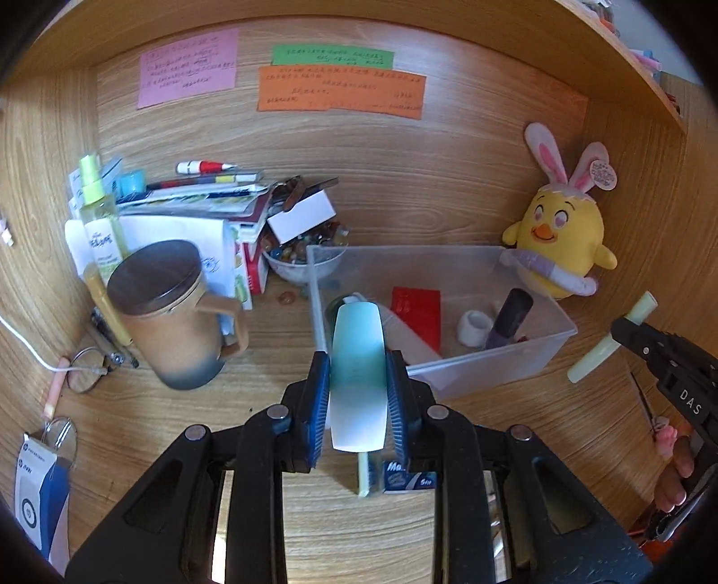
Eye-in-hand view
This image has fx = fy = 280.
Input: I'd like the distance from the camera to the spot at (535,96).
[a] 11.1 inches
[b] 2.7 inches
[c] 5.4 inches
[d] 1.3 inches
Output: [a]
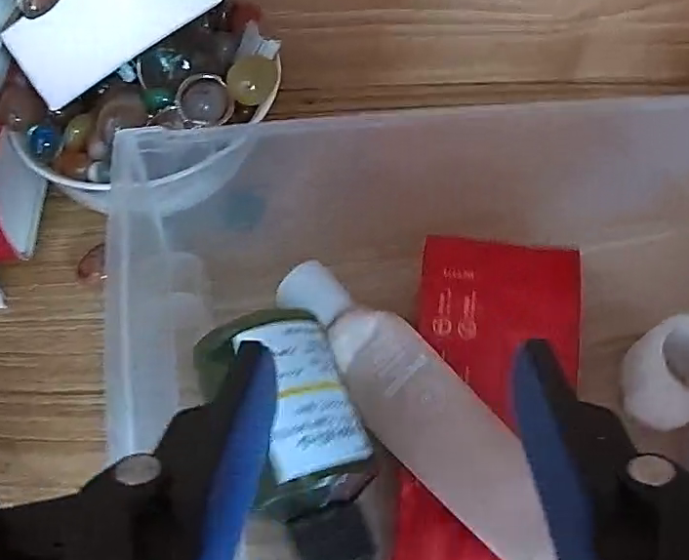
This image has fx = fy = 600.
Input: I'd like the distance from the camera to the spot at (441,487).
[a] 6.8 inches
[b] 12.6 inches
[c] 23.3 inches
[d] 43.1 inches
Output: [a]
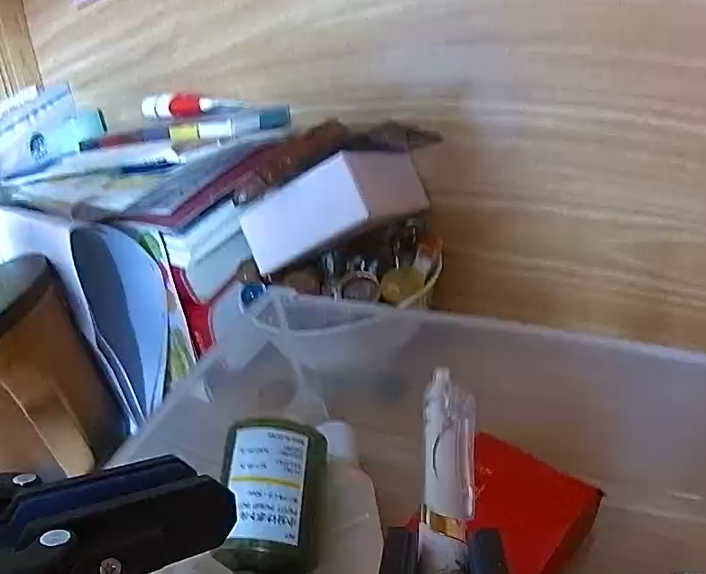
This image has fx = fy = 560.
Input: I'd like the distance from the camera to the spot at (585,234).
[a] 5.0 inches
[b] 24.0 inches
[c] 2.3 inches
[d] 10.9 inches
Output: [d]
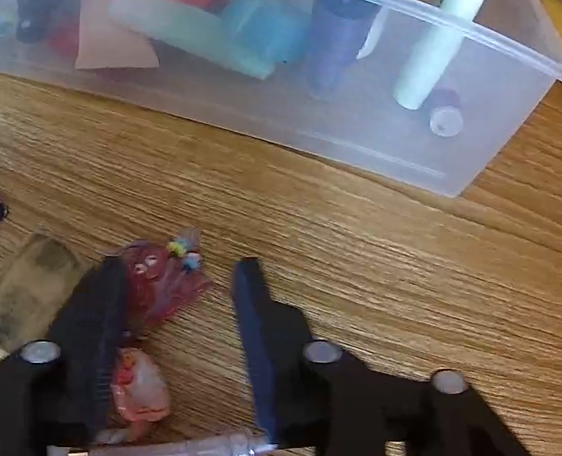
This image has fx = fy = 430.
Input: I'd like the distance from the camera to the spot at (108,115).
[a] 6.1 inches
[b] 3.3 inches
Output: [a]
